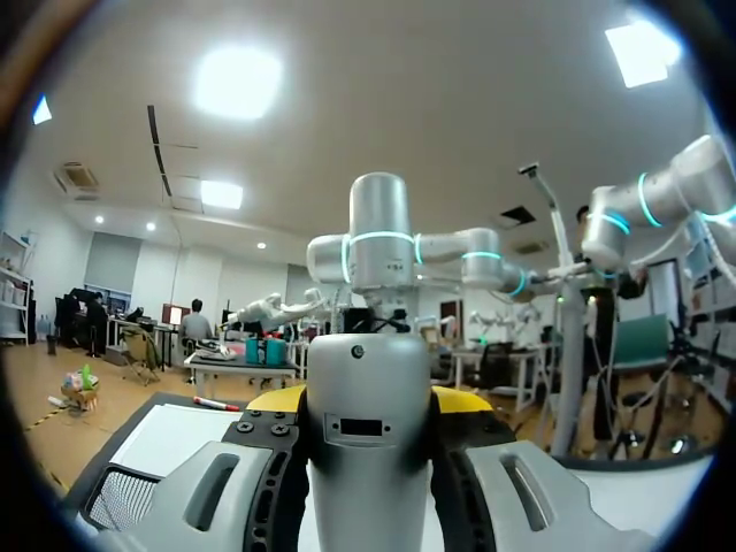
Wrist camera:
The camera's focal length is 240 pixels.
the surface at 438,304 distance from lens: 5.65 meters
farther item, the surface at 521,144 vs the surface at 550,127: the surface at 521,144
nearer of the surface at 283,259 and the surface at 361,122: the surface at 361,122
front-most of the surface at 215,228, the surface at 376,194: the surface at 376,194
